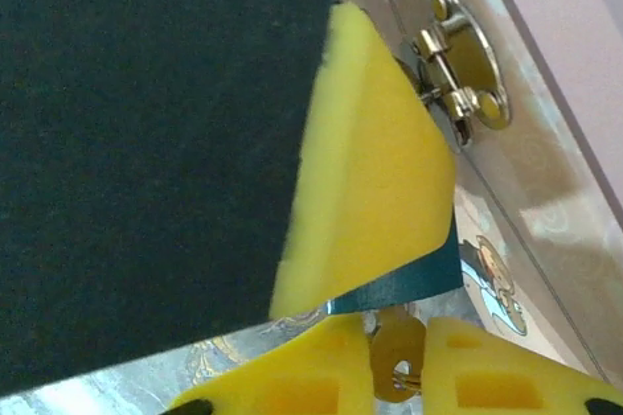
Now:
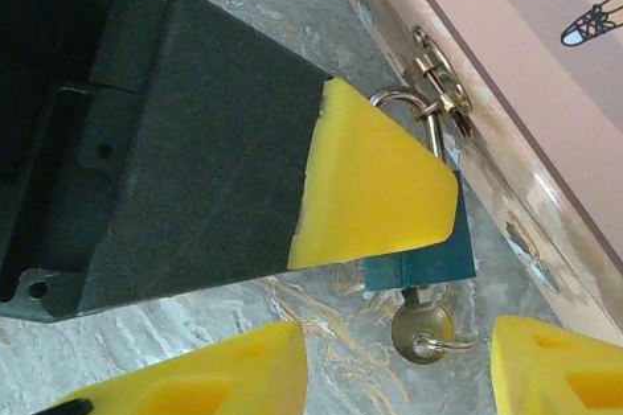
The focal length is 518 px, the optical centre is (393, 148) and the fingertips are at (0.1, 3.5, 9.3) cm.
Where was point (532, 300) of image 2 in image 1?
[460, 305]
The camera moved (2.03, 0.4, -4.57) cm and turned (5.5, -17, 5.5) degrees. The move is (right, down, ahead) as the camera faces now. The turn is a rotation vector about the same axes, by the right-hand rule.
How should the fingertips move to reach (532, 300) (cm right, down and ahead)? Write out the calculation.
Match in image 1: (460, 305)
Lens distortion: small
With the camera's turn undone = (460, 305) rotated by (-5.5, 17, -5.5) degrees = (653, 363)
Shift in x = 653 − 532 = 121 px
Pixels from centre = 653 − 393 = 260 px
Depth = (focal length × move right − pixels from centre × move ahead) ÷ shift = (518 × 2.03 − 260 × (-4.57)) ÷ 121 = (1051.54 − (-1188.2)) ÷ 121 = 2239.74 ÷ 121 = 18.5 cm
Right of the camera = (x − centre x) × depth ÷ focal length = (532 − 393) × 18.5 ÷ 518 = 5.0 cm
Down from the camera = (y − centre y) × depth ÷ focal length = (300 − 148) × 18.5 ÷ 518 = 5.4 cm
From the fingertips = (right, down, depth) − fingertips = (5.0, 5.4, 18.5) − (0.1, 3.5, 9.3) = (4.9, 1.9, 9.2) cm
Between the fingers? no
